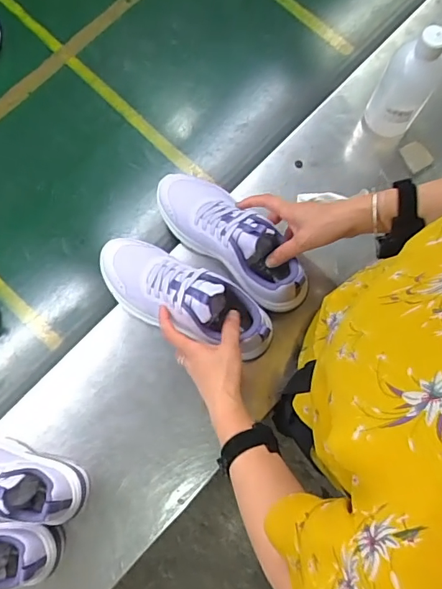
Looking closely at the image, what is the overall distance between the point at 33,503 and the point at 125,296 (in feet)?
0.969

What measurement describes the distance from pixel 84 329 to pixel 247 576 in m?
1.026

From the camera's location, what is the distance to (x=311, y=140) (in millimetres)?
785

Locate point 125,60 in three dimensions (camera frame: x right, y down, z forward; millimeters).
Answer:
(-177, -432, 871)

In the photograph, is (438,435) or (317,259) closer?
(438,435)

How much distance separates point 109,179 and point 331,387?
571mm

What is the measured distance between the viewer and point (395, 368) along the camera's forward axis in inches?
11.96

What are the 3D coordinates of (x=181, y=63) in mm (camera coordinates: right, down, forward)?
(-74, -432, 880)

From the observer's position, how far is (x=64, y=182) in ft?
2.587

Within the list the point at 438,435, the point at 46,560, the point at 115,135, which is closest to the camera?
the point at 438,435

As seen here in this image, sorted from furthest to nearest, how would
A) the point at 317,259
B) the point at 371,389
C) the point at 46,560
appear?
the point at 317,259
the point at 46,560
the point at 371,389

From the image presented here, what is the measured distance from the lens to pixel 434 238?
0.377m

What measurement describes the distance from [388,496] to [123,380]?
479 millimetres

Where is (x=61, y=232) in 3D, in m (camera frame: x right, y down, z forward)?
(-0.261, -0.102, 0.771)

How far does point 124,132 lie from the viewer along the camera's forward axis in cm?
82.9

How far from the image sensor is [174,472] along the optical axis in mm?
655

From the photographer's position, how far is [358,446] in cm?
30.5

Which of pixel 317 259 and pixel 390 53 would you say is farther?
pixel 390 53

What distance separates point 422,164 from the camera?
0.777 meters

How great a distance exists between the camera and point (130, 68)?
0.867 m

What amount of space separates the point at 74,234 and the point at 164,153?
210mm

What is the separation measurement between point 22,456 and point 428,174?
29.51 inches

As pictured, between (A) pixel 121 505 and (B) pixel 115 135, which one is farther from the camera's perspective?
(B) pixel 115 135
